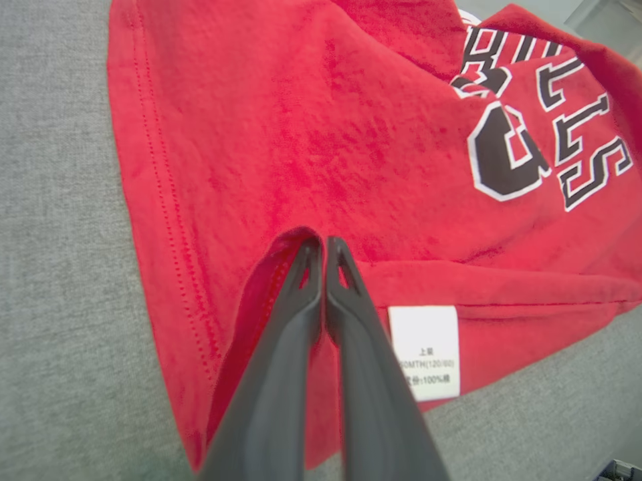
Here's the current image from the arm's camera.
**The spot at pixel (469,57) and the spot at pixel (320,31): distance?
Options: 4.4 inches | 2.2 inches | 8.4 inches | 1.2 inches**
4.4 inches

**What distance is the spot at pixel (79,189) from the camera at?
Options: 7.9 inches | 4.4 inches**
4.4 inches

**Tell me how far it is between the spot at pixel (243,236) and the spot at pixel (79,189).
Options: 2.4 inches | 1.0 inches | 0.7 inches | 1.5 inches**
2.4 inches

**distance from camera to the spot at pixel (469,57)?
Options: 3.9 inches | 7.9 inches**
7.9 inches

